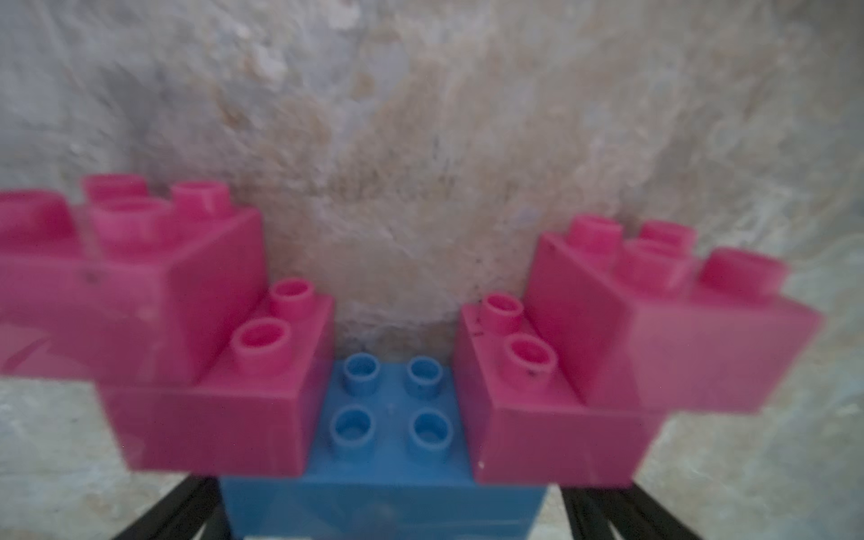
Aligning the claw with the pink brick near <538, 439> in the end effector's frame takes 2.2 centimeters right and 3.8 centimeters up.
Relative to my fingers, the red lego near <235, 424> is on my left.
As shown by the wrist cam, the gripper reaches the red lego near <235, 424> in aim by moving up.
